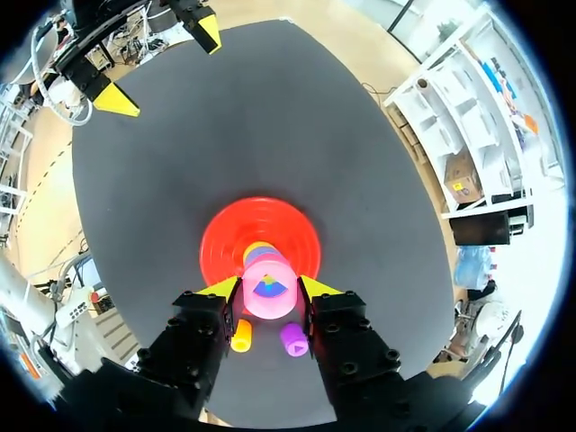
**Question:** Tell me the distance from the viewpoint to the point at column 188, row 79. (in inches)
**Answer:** 11.1

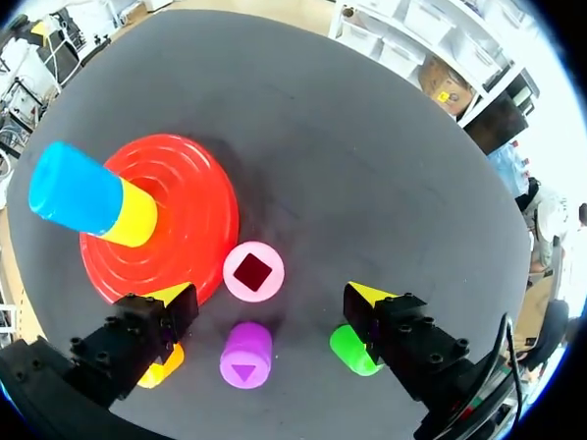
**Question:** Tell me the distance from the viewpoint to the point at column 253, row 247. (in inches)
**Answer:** 4.6

